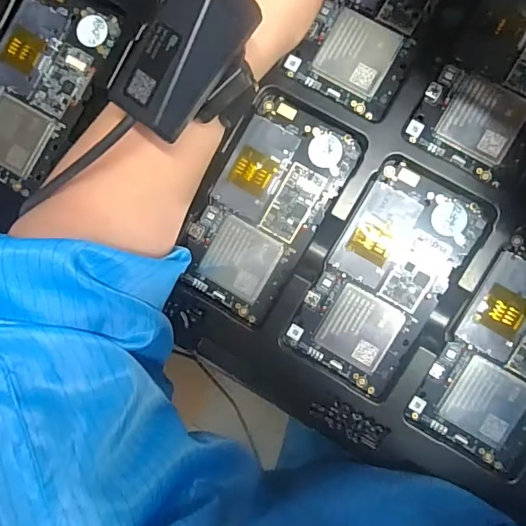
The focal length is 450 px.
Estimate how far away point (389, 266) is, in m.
0.27
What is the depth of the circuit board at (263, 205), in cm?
27.9
